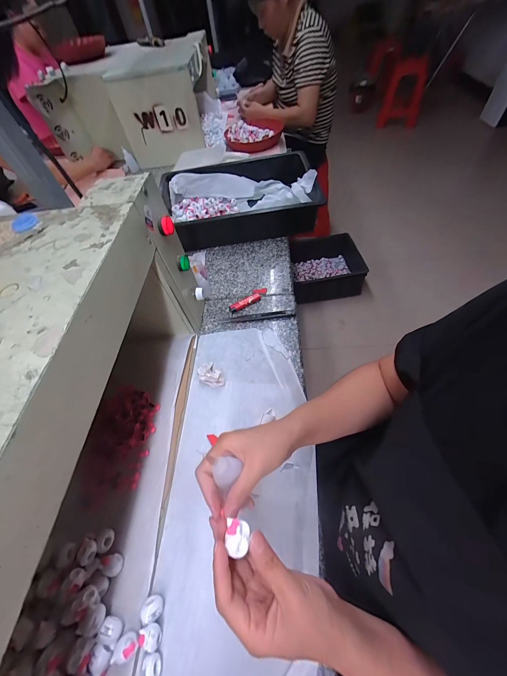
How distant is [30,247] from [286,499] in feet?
1.495

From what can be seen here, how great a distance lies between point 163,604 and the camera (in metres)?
0.318

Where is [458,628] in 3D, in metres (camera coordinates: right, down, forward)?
(0.146, 0.207, 0.182)

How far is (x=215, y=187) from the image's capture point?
33.57 inches

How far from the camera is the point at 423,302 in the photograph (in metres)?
1.696

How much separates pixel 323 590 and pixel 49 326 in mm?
323

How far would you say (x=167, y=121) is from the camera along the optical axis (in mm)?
1015

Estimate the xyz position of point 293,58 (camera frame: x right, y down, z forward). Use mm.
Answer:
(205, -1414, 1301)

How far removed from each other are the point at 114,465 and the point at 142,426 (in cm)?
6.6

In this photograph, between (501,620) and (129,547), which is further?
(129,547)

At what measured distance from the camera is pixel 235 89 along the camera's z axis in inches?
68.74

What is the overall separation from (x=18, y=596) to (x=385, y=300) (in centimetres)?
187.5

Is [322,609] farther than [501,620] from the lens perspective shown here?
Yes

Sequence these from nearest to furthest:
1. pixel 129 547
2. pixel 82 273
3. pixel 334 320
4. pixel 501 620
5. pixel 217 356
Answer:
pixel 501 620, pixel 82 273, pixel 129 547, pixel 217 356, pixel 334 320

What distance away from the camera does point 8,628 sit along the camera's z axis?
16.1cm

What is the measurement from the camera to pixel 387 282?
168.8cm

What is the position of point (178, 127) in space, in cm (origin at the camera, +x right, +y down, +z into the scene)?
(-30.2, -85.1, 103.7)

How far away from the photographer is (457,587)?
0.606 ft

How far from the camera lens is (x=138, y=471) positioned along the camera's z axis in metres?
0.398

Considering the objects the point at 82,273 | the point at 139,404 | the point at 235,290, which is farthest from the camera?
the point at 235,290

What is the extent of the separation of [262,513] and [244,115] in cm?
172.1

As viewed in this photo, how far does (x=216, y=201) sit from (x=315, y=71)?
3.751 ft

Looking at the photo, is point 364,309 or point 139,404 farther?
point 364,309
